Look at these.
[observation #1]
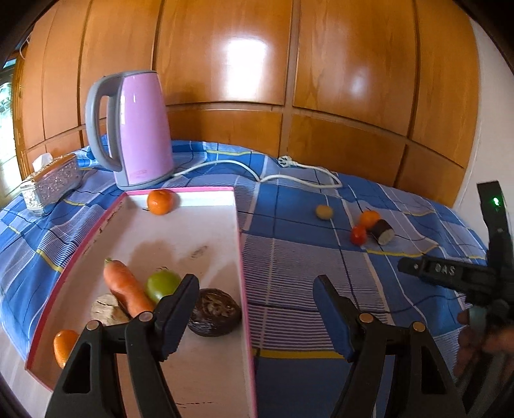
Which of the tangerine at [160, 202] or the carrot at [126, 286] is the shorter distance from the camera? carrot
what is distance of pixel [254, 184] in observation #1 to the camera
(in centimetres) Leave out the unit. 35.2
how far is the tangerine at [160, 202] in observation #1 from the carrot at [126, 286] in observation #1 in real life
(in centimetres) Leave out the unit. 15.1
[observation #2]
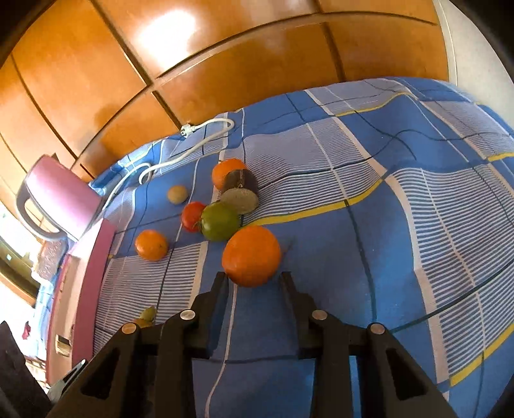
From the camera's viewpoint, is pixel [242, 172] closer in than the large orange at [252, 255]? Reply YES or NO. NO.
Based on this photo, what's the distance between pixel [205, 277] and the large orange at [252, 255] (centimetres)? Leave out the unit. 6.5
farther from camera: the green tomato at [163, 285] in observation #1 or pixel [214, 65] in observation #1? pixel [214, 65] in observation #1
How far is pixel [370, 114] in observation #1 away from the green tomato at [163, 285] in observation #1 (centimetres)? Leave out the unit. 59.1
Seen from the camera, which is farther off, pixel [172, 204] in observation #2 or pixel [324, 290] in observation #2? pixel [172, 204] in observation #2
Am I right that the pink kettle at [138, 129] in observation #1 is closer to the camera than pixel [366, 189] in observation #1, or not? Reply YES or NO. YES.
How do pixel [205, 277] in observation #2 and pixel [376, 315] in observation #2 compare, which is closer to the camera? pixel [376, 315] in observation #2
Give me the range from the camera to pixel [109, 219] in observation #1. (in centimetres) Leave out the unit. 22.7
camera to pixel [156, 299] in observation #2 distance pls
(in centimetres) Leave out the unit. 16.1
